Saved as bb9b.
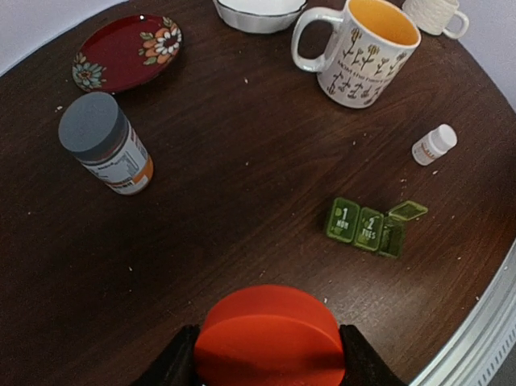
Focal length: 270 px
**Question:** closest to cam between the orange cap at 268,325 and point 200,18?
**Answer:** orange cap at 268,325

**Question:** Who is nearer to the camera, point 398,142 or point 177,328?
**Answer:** point 177,328

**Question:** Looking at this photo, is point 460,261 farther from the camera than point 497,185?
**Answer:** no

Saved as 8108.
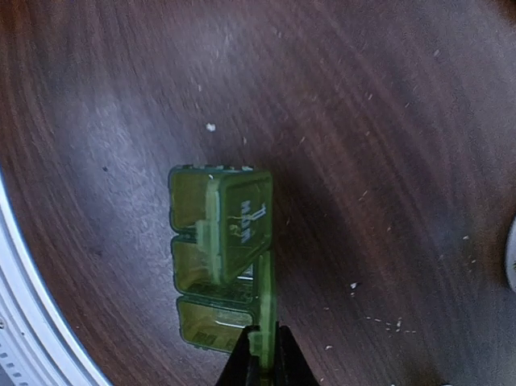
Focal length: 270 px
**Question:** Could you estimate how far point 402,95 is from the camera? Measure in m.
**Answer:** 0.147

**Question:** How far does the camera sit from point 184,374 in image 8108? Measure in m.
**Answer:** 0.146

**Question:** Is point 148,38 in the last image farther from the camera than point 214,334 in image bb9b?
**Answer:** yes

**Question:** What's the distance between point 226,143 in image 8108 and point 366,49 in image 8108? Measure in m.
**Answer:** 0.104

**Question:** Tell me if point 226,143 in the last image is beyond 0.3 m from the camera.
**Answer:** no

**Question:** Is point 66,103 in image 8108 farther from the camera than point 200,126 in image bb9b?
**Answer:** no

